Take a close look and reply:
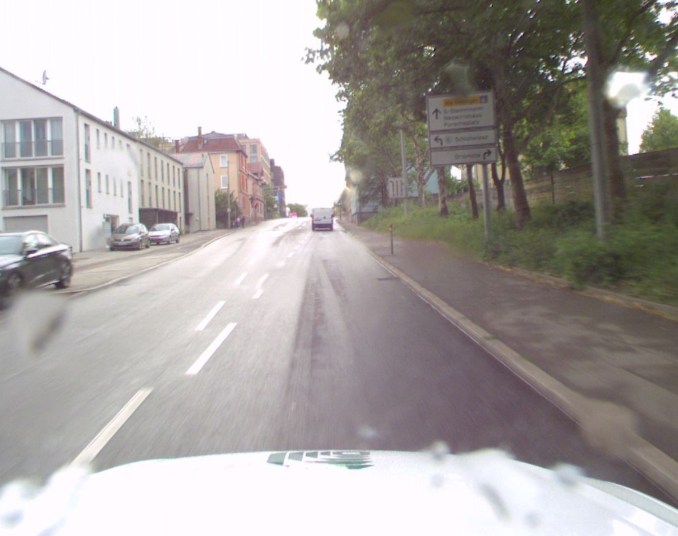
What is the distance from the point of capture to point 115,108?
55047 mm

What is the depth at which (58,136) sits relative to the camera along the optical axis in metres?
35.0

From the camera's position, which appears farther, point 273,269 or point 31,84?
point 31,84

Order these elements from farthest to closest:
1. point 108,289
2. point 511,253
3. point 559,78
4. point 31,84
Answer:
point 31,84
point 559,78
point 511,253
point 108,289

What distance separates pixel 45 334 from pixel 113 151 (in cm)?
3626

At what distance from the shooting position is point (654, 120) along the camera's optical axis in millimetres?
73043

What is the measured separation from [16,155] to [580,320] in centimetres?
3511

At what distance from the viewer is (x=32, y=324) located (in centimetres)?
940

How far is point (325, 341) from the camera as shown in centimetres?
772

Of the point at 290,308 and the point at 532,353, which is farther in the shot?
the point at 290,308

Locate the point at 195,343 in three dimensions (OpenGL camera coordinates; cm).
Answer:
(-181, -91, -788)

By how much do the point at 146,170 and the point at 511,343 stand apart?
53.8 meters

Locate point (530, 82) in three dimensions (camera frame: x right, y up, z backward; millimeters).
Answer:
(6990, 6767, -23059)

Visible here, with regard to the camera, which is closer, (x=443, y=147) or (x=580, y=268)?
(x=580, y=268)

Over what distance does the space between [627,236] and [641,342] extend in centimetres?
498

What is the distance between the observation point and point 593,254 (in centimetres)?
1032

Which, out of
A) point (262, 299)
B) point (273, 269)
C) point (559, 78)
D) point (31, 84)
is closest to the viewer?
point (262, 299)

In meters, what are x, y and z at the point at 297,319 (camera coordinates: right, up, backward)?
(-0.65, -0.74, -9.57)

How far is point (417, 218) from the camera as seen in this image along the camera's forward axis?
117 feet

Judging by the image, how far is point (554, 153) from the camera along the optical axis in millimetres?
63984

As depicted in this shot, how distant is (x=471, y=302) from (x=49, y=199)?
3149cm

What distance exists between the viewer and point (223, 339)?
8036mm

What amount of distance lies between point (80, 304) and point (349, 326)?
562cm
